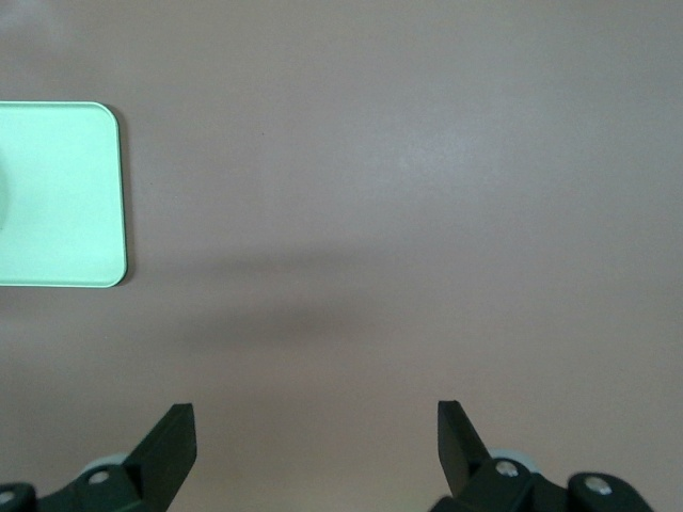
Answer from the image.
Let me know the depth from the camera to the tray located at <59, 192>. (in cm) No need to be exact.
Around 60 cm.
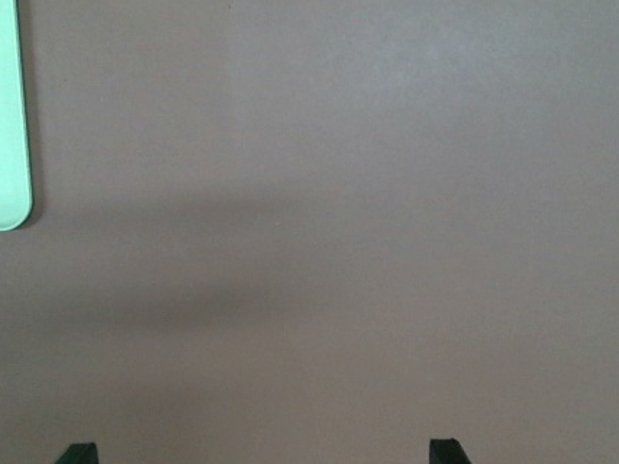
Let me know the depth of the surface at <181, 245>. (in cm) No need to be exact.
Around 59 cm.
